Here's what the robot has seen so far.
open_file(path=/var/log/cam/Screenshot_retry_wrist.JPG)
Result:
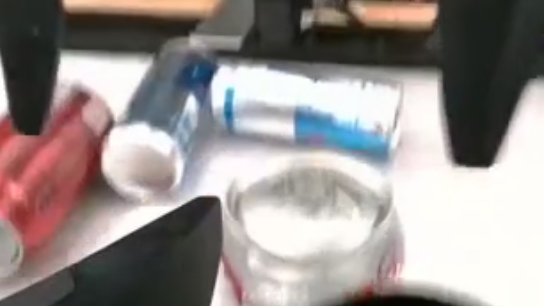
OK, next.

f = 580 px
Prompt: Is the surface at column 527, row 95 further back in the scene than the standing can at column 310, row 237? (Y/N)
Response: Y

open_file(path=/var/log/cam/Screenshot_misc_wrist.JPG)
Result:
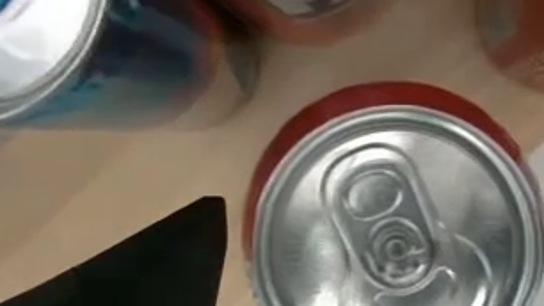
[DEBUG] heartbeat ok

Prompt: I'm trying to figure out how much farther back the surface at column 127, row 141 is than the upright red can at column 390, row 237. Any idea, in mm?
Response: 146

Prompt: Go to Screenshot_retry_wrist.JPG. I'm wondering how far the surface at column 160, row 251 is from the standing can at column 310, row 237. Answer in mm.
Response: 98

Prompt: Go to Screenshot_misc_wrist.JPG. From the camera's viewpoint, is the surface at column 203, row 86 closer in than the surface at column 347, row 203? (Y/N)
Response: N

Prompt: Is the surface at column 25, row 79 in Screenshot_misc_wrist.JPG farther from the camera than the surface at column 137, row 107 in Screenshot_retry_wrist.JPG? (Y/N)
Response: N

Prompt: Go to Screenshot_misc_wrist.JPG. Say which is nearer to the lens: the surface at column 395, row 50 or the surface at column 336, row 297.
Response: surface at column 336, row 297

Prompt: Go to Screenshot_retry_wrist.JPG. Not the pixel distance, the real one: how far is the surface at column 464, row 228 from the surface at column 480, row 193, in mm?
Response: 39

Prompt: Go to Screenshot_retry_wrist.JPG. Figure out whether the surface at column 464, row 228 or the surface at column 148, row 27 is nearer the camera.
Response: surface at column 464, row 228

